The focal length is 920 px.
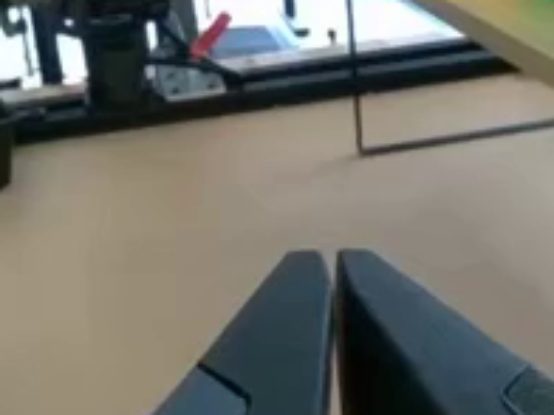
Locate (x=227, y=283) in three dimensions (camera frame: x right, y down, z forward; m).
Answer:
(-0.026, 0.039, 0.487)

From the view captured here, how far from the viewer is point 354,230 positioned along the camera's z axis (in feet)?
1.727

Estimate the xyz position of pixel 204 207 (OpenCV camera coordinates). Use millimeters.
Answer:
(-45, -1, 579)

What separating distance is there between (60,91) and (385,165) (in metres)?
0.312

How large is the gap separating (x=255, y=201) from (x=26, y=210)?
0.503 feet

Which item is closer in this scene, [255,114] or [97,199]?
[97,199]

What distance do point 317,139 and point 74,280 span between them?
0.757ft

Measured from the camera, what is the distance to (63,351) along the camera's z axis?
446 millimetres

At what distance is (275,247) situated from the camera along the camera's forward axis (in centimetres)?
51.9

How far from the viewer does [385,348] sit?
0.084 meters

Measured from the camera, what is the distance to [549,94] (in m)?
0.704

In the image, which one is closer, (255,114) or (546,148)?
(546,148)

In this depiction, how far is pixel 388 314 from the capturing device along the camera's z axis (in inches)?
3.48

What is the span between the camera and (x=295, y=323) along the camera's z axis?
8.5cm

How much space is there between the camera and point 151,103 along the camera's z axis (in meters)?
0.742

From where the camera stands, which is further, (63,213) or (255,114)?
(255,114)

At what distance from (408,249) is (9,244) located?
241 mm

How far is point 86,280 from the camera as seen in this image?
1.666 ft

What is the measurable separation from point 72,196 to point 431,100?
0.286 meters

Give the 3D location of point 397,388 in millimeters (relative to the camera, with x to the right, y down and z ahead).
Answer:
(10, 15, 80)

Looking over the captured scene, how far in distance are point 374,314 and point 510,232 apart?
43.3 centimetres
